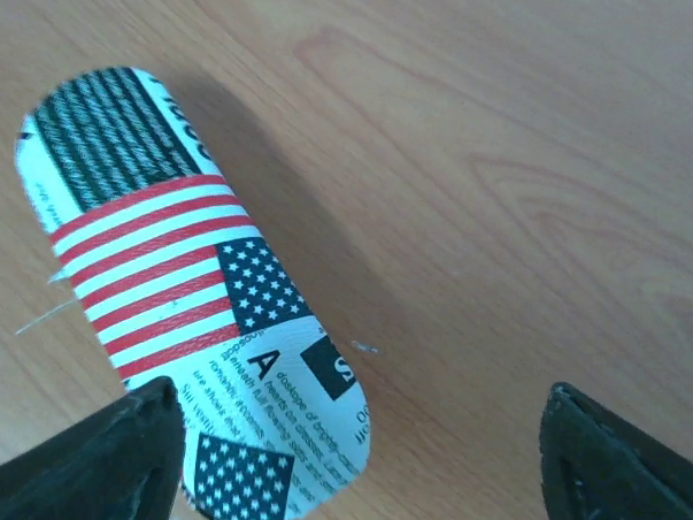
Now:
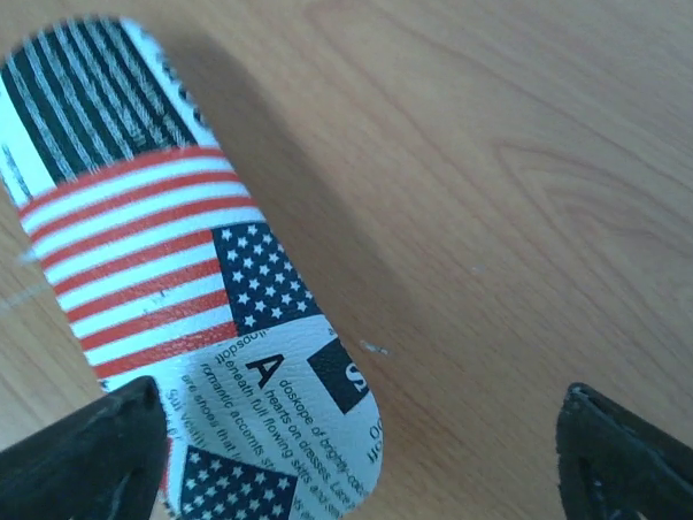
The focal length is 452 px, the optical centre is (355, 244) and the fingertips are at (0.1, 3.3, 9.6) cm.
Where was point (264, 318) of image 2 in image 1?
[262, 319]
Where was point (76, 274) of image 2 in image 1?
[100, 289]
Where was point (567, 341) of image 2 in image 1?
[542, 335]
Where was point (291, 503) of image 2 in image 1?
[289, 479]
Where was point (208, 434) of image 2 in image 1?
[217, 421]
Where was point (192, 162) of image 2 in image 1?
[197, 189]
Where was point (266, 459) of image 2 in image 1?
[267, 442]
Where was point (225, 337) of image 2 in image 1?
[229, 337]
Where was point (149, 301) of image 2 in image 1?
[164, 310]
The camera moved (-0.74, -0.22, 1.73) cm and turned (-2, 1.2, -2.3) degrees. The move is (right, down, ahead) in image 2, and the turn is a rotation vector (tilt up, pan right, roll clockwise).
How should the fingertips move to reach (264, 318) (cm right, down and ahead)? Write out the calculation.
In image 1: (262, 319)
Lens distortion: small
Corrected for the turn = (262, 319) rotated by (2, -1.2, 2.3) degrees = (250, 299)
Parallax in y = 299 − 318 = -19 px
Pixels from centre = 299 − 244 = 55 px
Depth = (focal length × move down − pixels from centre × move ahead) ÷ parallax = (452 × (-0.22) − 55 × 1.73) ÷ (-19) = (-99.44 − 95.15) ÷ (-19) = -194.59 ÷ (-19) = 10.2 cm
Right of the camera = (x − centre x) × depth ÷ focal length = (264 − 355) × 10.2 ÷ 452 = -2.1 cm
Down from the camera = (y − centre y) × depth ÷ focal length = (318 − 244) × 10.2 ÷ 452 = 1.7 cm
From the fingertips = (right, down, depth) − fingertips = (-2.1, 1.7, 10.2) − (0.1, 3.3, 9.6) = (-2.2, -1.6, 0.6) cm
Between the fingers? maybe
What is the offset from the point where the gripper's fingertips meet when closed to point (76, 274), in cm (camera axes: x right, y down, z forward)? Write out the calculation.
In image 1: (100, 289)
Lens distortion: small
Corrected for the turn = (100, 289) rotated by (2, -1.2, 2.3) degrees = (87, 263)
Parallax in x = 87 − 76 = 11 px
Pixels from centre = 87 − 355 = -268 px
Depth = (focal length × move right − pixels from centre × move ahead) ÷ parallax = (452 × (-0.74) − (-268) × 1.73) ÷ 11 = (-334.48 − (-463.64)) ÷ 11 = 129.16 ÷ 11 = 11.7 cm
Right of the camera = (x − centre x) × depth ÷ focal length = (76 − 355) × 11.7 ÷ 452 = -7.2 cm
Down from the camera = (y − centre y) × depth ÷ focal length = (274 − 244) × 11.7 ÷ 452 = 0.8 cm
From the fingertips = (right, down, depth) − fingertips = (-7.2, 0.8, 11.7) − (0.1, 3.3, 9.6) = (-7.3, -2.5, 2.1) cm
Between the fingers? no
